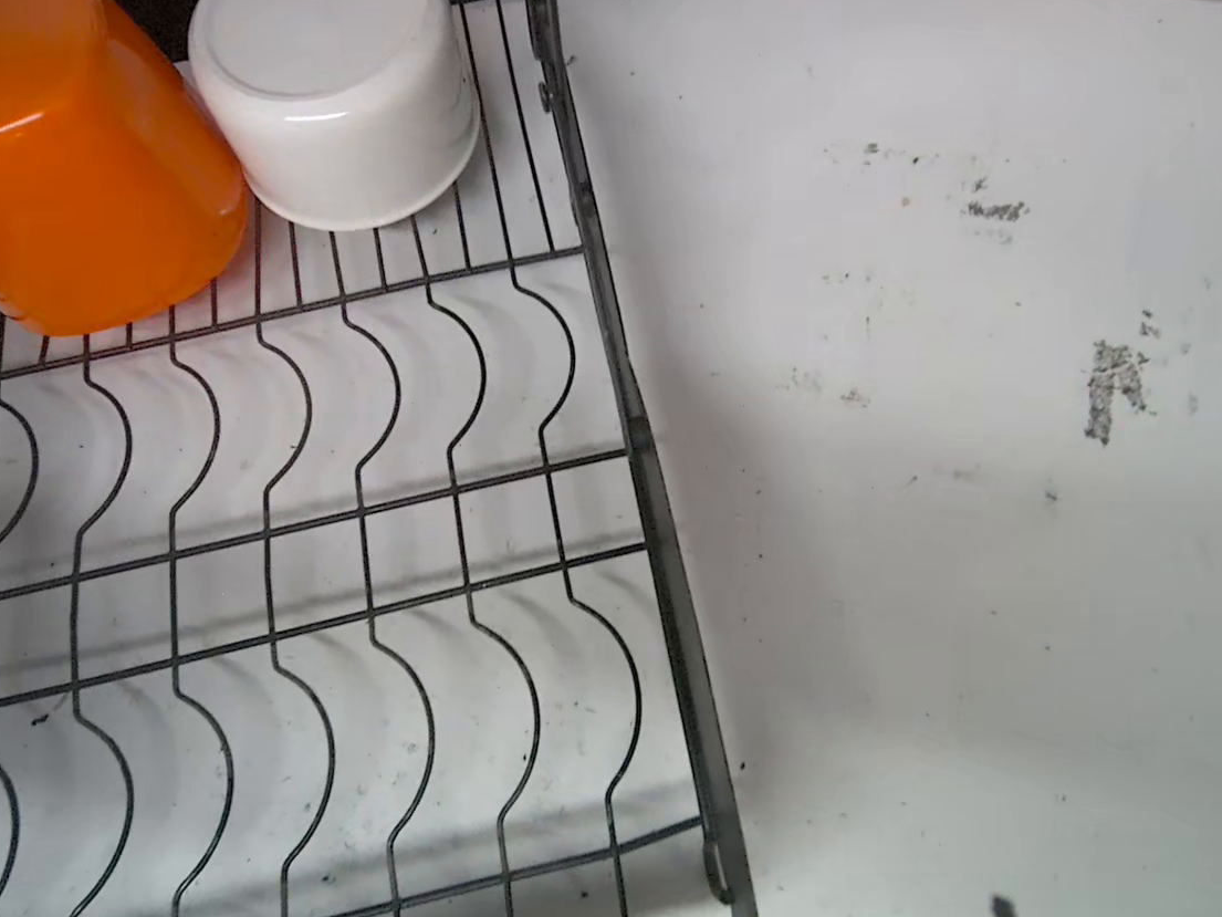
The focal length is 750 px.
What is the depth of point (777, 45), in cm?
37.6
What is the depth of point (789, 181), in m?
0.348
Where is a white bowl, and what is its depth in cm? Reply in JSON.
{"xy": [323, 40], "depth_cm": 27.7}
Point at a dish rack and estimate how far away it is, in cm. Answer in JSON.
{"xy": [375, 603], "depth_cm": 27.4}
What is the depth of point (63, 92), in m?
0.244
